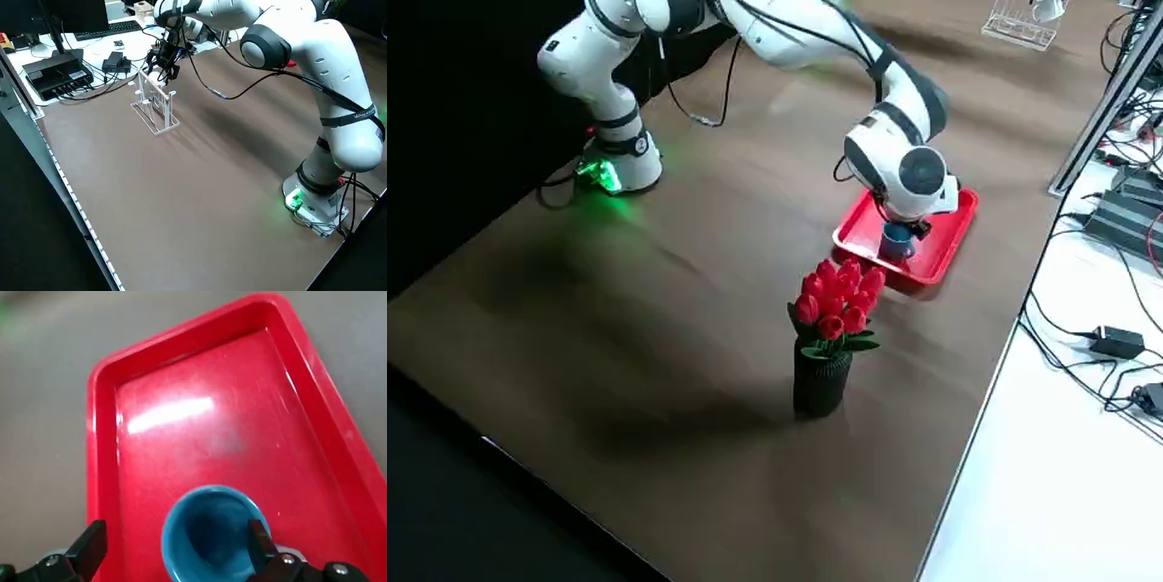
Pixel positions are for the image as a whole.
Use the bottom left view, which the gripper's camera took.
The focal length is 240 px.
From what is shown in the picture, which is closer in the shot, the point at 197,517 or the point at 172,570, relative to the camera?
the point at 172,570

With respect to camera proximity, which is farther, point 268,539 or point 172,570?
point 172,570

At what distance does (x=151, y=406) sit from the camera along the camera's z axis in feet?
1.00

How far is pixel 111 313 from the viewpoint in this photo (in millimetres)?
403

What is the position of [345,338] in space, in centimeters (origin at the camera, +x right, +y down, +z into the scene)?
(16.3, -10.5, 25.5)

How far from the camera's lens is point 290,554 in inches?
3.79

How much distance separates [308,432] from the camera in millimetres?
232

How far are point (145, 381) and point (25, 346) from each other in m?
0.30

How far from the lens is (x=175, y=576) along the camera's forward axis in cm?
16.3

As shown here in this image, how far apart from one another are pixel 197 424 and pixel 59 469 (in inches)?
7.80

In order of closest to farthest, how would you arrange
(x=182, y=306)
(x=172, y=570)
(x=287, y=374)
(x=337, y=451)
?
(x=172, y=570)
(x=337, y=451)
(x=287, y=374)
(x=182, y=306)

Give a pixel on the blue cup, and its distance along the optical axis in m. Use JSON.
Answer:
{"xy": [210, 539], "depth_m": 0.220}

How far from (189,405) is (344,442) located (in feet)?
0.54

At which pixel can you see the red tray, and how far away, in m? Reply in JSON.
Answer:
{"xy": [178, 436], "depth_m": 0.276}

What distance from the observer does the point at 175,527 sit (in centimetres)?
18.1

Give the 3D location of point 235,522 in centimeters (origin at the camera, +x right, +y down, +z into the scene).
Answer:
(3.8, 7.8, 21.4)

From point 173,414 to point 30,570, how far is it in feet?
0.70

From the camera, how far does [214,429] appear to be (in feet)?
0.87

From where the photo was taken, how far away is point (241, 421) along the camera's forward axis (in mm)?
258
